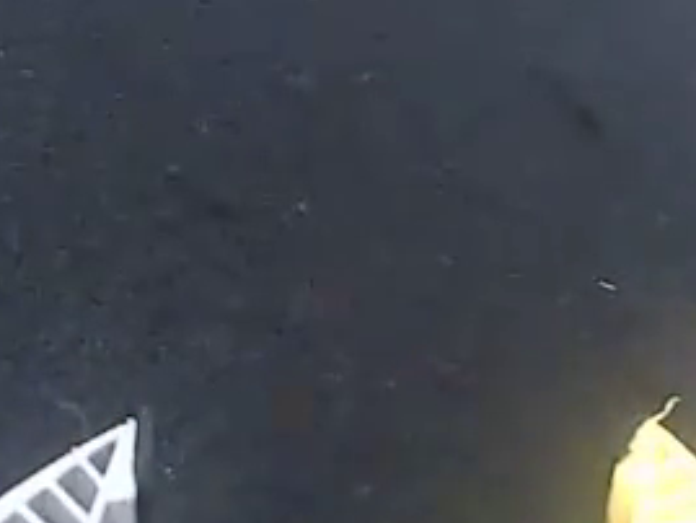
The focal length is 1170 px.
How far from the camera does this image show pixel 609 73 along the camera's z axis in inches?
12.40

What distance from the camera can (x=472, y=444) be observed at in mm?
225

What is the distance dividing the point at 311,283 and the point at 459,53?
0.091 meters

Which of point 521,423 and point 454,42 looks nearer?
point 521,423

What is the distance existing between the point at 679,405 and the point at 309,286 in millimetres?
84

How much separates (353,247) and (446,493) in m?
0.055

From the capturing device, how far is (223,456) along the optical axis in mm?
202

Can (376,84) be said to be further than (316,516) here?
Yes

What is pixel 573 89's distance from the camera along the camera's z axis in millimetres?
305

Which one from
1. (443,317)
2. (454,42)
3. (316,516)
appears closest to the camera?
(316,516)

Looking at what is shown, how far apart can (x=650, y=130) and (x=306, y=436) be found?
14.3cm

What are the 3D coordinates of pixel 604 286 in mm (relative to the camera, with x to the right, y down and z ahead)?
(57, 6, 265)

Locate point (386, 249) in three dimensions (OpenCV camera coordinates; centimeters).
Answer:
(0.8, -0.2, 24.5)

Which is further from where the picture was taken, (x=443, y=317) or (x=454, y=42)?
(x=454, y=42)

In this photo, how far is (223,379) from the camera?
0.691 feet

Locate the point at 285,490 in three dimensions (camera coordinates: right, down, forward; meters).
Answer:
(-0.011, 0.040, 0.203)

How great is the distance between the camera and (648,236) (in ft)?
0.924

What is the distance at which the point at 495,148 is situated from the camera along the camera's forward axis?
278 millimetres

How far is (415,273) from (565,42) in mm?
102

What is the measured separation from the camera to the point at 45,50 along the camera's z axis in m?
0.240

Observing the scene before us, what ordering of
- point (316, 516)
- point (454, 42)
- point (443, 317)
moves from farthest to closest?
point (454, 42) → point (443, 317) → point (316, 516)

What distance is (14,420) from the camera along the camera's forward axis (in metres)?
0.190

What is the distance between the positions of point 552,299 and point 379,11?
0.282 ft
